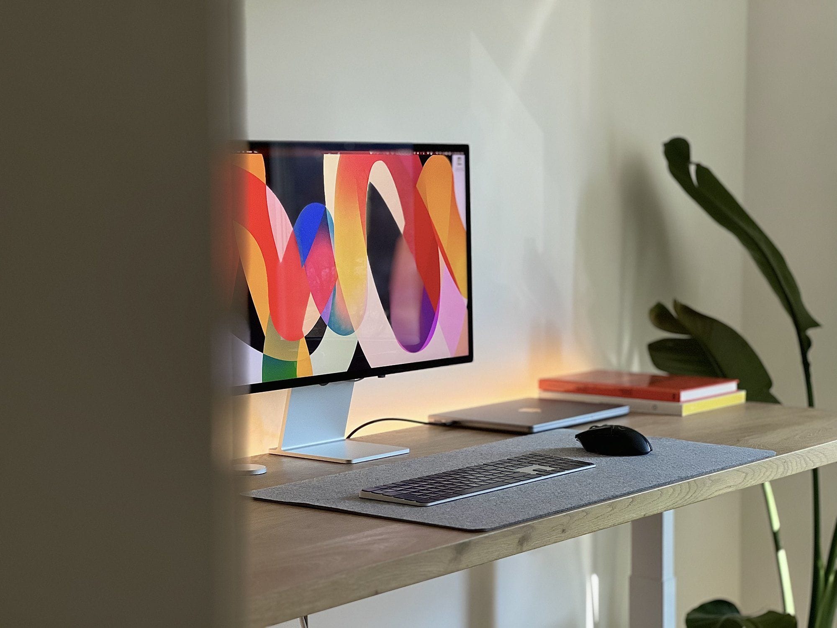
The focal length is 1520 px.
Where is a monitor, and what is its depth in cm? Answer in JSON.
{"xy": [347, 262], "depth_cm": 235.1}
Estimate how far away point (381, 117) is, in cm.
262.4
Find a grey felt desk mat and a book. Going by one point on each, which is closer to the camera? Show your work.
Grey felt desk mat: pixel (517, 496), depth ≈ 202.8 cm
Book: pixel (654, 403), depth ≈ 271.1 cm
Compare the depths: 202.8 < 271.1
Closer to the camera: grey felt desk mat
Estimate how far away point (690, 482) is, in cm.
212.7
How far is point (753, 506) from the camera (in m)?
3.512
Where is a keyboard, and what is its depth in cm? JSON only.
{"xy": [476, 480], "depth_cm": 210.1}
